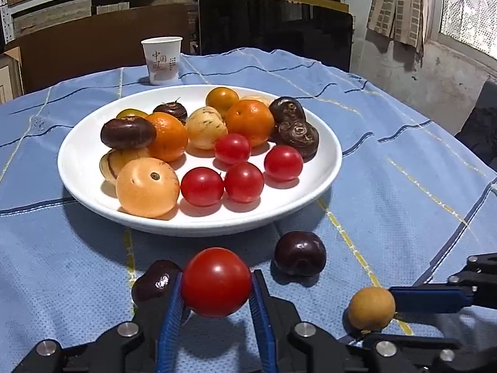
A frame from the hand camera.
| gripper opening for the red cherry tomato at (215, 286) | 0.028 meters |
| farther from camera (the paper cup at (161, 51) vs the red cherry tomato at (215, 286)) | The paper cup |
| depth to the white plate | 0.232 meters |
